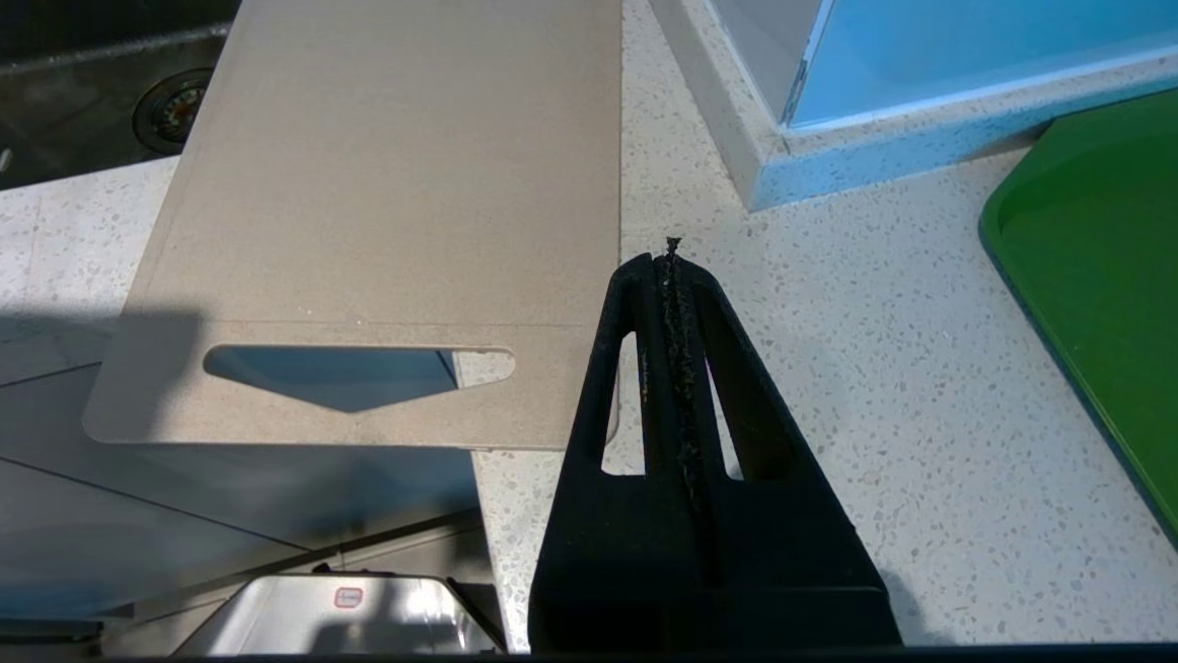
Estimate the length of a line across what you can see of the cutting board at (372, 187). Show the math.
True size ≈ 25.4 cm
Edge pixels: (170, 183), (618, 193)
Size in the image = √((618 − 170)² + (193 − 183)²) = 448 px
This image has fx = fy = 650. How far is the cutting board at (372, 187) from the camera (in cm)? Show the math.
Depth = focal length × true size / size in the image = 650 × 25.4 / 448 = 36.9 cm
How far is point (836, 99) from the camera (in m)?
0.31
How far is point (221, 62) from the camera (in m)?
0.40
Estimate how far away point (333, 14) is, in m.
0.42
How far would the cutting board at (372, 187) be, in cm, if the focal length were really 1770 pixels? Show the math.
Depth = focal length × true size / size in the image = 1770 × 25.4 / 448 = 100.4 cm
